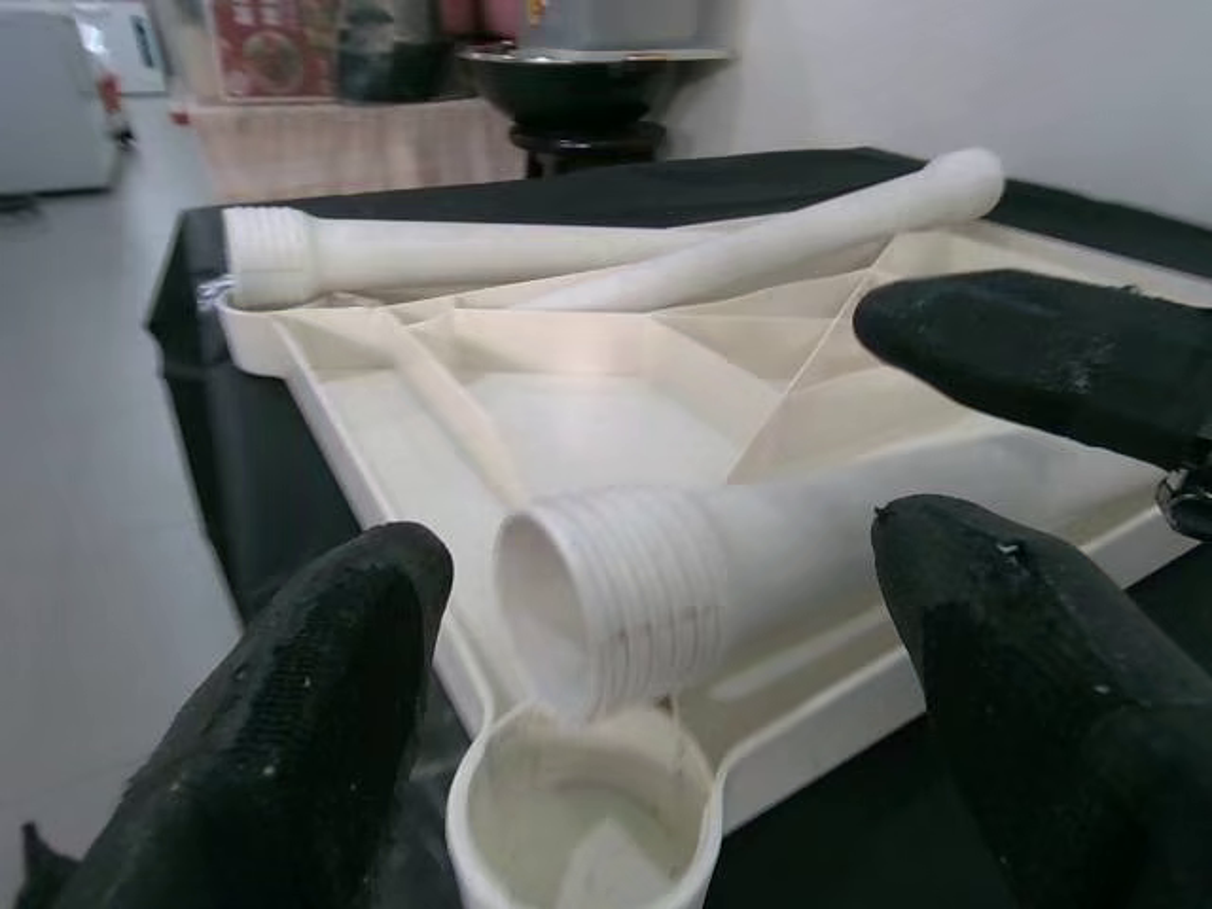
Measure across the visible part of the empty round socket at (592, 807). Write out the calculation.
Actual size ~ 5.5 cm
Endpoints: (449, 807), (720, 807)
Size in the image = 720 - 449 = 271 px
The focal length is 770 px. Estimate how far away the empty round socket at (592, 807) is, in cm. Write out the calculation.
Distance = focal length * actual size / size in the image = 770 * 5.5 / 271 = 15.6 cm
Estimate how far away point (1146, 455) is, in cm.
13.4
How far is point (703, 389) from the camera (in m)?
0.358
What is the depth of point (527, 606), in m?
0.165
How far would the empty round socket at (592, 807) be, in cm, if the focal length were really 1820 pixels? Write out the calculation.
Distance = focal length * actual size / size in the image = 1820 * 5.5 / 271 = 36.9 cm
